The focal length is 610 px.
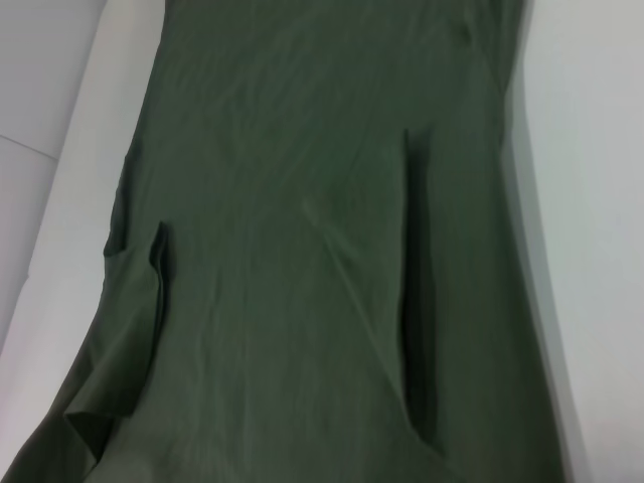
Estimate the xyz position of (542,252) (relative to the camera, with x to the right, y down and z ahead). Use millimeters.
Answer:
(86, 3, 245)

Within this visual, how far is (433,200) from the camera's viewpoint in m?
0.30

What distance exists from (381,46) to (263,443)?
247mm

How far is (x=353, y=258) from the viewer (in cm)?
32.6

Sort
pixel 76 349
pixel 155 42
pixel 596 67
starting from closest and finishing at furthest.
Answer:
1. pixel 596 67
2. pixel 76 349
3. pixel 155 42

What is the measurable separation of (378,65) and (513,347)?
0.21 meters

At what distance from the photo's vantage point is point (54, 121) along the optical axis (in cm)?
110.1

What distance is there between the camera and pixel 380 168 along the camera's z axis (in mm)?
336

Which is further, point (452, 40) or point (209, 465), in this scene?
point (209, 465)

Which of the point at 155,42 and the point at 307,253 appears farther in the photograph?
the point at 155,42

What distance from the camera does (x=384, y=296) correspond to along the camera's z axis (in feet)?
0.97

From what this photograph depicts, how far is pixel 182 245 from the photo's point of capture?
1.684 ft

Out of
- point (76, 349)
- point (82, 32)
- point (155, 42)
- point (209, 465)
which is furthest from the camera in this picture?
point (82, 32)

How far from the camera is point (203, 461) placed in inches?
14.91

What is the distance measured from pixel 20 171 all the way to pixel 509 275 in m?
0.99

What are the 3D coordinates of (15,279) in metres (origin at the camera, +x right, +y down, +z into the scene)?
(-0.496, 0.055, 0.978)

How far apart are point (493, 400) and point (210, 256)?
279mm

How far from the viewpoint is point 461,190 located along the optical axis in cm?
28.5

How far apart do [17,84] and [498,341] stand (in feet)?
3.51

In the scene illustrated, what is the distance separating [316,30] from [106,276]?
12.41 inches

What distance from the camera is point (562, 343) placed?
8.91 inches

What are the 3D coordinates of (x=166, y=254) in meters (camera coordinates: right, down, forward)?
(-0.140, 0.008, 0.531)

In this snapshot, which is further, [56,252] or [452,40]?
[56,252]
